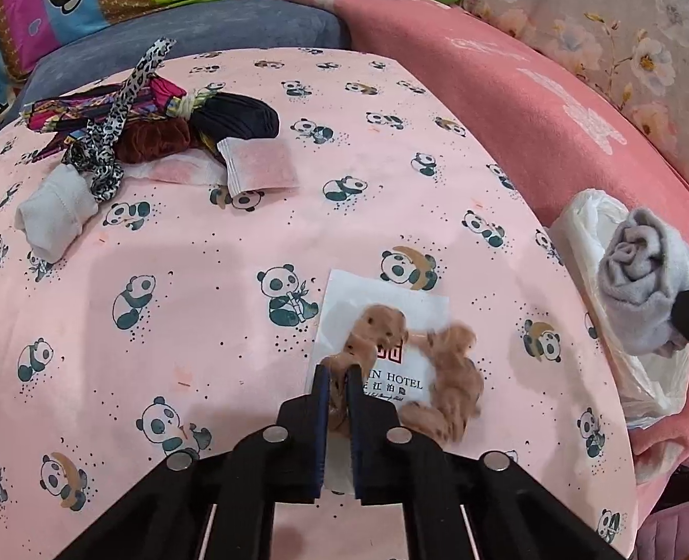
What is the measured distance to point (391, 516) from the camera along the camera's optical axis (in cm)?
11.2

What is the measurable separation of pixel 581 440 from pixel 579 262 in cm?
14.4

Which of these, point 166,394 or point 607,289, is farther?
point 607,289

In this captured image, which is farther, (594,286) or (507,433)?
(594,286)

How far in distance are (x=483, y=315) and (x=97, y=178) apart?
0.860ft

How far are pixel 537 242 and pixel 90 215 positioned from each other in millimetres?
328

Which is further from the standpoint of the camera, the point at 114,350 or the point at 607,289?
the point at 607,289

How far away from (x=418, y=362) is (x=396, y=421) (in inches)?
2.70

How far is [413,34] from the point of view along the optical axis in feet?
1.420

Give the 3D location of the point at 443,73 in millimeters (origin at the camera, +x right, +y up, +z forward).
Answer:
(168, 350, 432)

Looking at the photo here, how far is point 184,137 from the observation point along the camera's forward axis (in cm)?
18.4

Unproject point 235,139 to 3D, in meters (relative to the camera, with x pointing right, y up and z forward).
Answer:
(-0.065, 0.085, 0.169)

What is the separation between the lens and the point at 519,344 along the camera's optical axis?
17.0cm

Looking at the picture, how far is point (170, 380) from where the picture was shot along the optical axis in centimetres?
12.6

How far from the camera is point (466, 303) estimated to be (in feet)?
0.581

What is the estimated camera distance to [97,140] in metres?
0.147

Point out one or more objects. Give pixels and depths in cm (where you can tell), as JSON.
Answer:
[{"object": "white hotel packet", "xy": [387, 297], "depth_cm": 16.9}, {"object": "panda-print table", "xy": [208, 292], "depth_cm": 15.2}, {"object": "white sock roll", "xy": [54, 215]}, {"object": "fuzzy brown scrunchie", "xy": [454, 383], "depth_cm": 14.5}, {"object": "bag", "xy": [586, 225], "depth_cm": 21.6}, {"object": "pink blanket", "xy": [516, 112], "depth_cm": 36.7}]

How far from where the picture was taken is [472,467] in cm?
6.8
